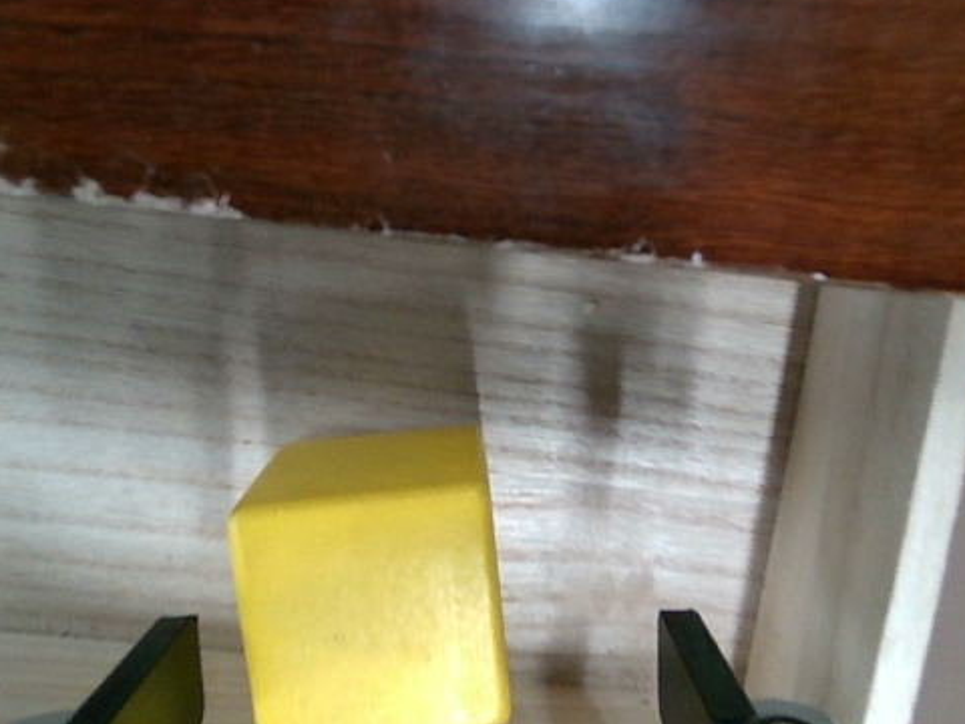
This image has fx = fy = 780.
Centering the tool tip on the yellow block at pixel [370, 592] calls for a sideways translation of 0.4 inches to the left.
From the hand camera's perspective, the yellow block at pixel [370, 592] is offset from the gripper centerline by 0.6 inches up.
